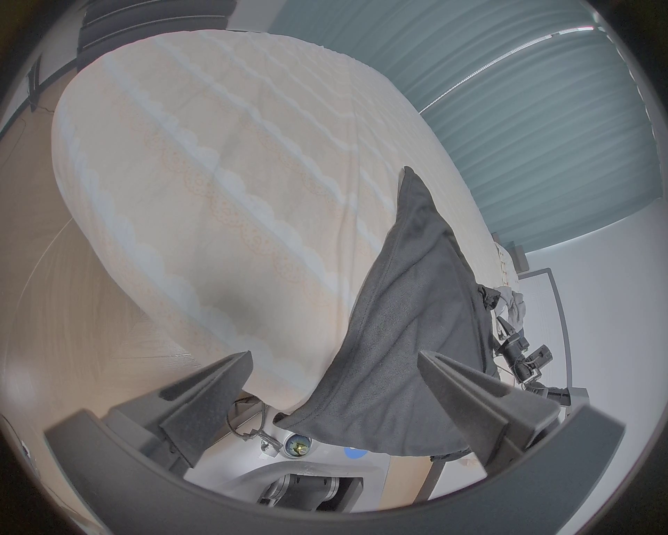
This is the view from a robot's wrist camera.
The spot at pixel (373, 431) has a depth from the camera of 13 cm.
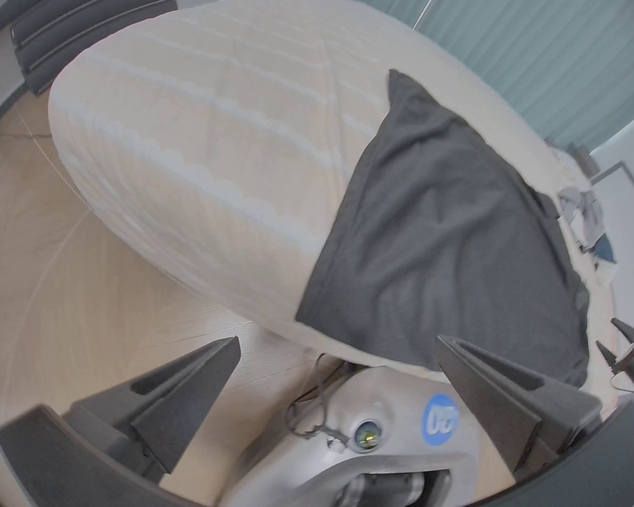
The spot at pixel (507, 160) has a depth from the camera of 33 cm.
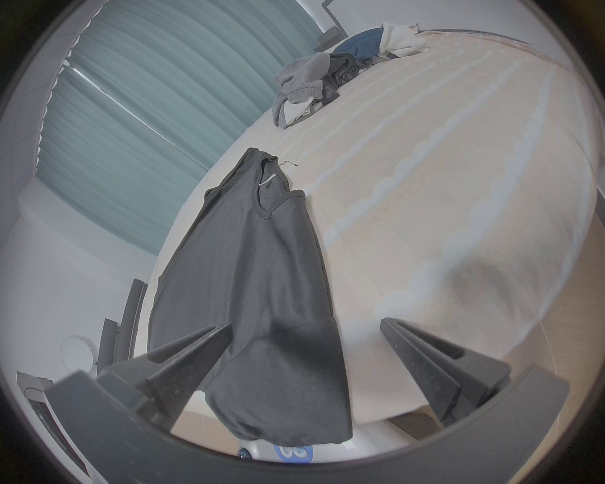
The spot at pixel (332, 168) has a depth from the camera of 18 cm.
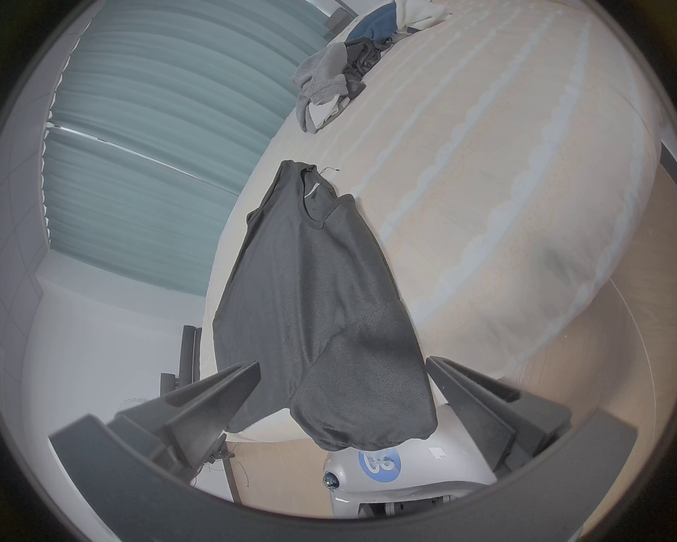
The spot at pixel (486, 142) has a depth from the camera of 10 cm.
